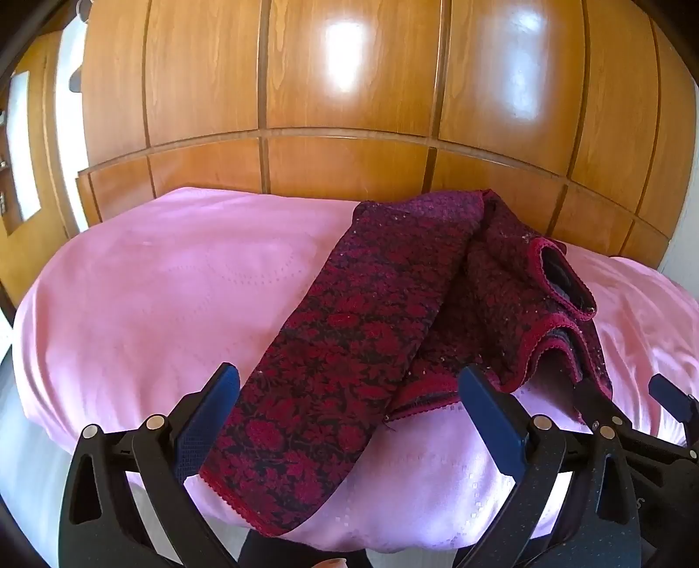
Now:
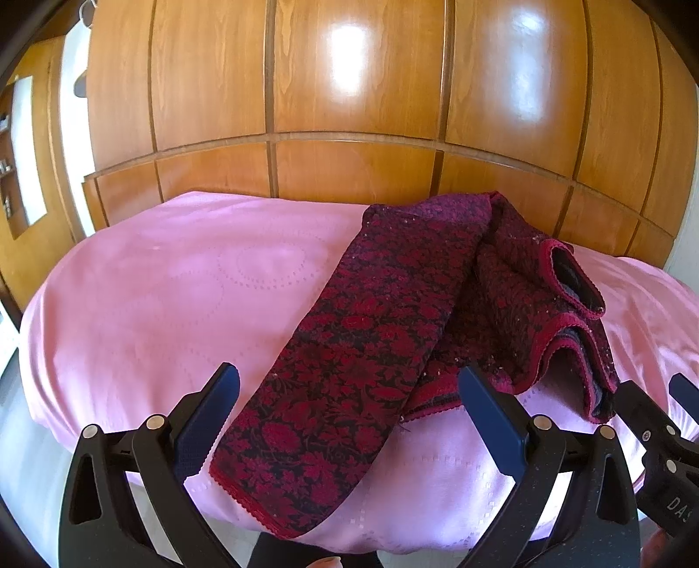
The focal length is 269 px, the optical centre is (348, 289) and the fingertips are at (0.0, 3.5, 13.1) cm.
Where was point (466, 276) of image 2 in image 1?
[455, 274]
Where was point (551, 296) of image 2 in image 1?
[541, 296]
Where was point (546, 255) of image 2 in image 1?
[536, 254]
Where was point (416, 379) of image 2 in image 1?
[401, 378]
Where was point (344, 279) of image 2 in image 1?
[332, 276]
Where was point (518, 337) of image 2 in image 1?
[506, 336]
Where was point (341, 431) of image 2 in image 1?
[325, 430]
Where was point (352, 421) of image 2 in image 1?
[336, 419]
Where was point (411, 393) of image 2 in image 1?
[395, 392]
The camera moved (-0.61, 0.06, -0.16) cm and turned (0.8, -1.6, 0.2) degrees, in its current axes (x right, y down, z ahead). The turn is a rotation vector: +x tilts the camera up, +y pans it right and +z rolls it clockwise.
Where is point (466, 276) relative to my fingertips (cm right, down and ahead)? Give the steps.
Same point in image 1: (455, 274)
Lens distortion: small
With the camera's turn undone = (455, 274) rotated by (-0.8, 1.6, -0.2) degrees = (464, 277)
Shift in x = 464 - 466 = -2 px, too small to triangulate
Estimated depth: about 29.9 cm
Right of the camera: about 14.1 cm
Down from the camera: about -1.5 cm
From the fingertips = (right, down, depth) - fingertips = (14.1, -1.5, 29.9) - (0.0, 3.5, 13.1) = (14.1, -5.0, 16.8) cm
Is that point where the fingertips would close? no
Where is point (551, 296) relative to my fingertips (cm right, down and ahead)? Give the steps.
Same point in image 1: (541, 296)
Lens distortion: too large to triangulate
Estimated depth: about 17.0 cm
Right of the camera: about 16.3 cm
Down from the camera: about 0.6 cm
From the fingertips = (right, down, depth) - fingertips = (16.3, 0.6, 17.0) - (0.0, 3.5, 13.1) = (16.3, -2.9, 3.9) cm
Is that point where the fingertips would close? no
